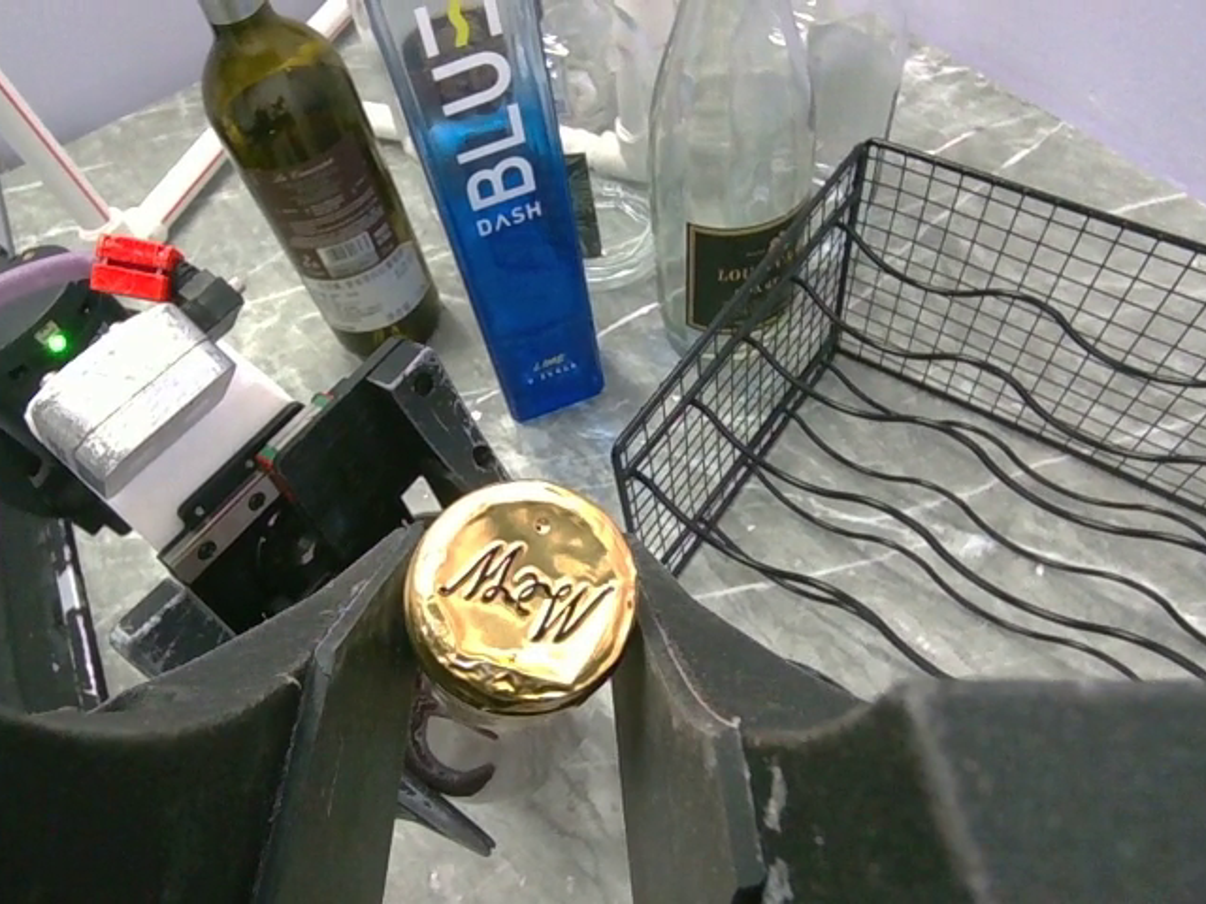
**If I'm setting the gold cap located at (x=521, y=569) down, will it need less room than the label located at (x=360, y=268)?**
Yes.

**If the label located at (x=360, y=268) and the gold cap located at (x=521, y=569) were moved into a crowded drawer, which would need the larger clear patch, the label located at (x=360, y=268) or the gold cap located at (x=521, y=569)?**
The label.

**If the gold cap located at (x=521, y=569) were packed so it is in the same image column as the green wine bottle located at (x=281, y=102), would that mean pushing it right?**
No.

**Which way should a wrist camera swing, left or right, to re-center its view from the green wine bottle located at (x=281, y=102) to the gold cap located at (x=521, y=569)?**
Right.

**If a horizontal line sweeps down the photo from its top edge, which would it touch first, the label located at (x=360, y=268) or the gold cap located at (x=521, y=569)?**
The label.

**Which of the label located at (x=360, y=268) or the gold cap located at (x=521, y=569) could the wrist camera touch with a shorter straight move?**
The gold cap.

